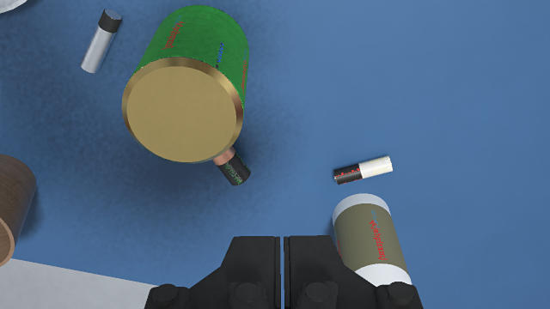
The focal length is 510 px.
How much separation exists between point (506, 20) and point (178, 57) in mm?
256

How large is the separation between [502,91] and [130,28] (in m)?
0.304

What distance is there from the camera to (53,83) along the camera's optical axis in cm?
41.8

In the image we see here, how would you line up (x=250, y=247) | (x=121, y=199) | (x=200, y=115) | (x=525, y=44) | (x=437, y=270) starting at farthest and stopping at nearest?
(x=437, y=270)
(x=121, y=199)
(x=525, y=44)
(x=200, y=115)
(x=250, y=247)

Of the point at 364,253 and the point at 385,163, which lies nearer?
the point at 364,253

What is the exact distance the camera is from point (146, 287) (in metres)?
1.412

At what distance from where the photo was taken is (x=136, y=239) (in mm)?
510

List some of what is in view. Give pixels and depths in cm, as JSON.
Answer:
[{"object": "can", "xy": [189, 87], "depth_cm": 30.0}, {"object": "battery", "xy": [100, 40], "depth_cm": 38.4}, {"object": "bottle", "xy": [369, 239], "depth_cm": 42.7}]

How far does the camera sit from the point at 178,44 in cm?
31.2

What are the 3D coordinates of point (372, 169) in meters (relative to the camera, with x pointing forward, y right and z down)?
(0.450, 0.085, 0.013)

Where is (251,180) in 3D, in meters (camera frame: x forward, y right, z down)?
(0.472, -0.022, 0.024)

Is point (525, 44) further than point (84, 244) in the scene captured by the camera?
No

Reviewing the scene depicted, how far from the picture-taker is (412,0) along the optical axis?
384 mm

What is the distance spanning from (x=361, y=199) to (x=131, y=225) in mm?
222

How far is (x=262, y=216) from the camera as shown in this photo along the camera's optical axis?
495mm

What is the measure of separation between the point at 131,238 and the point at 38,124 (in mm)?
143

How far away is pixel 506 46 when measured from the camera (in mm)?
404

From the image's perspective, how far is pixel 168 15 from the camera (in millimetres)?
383
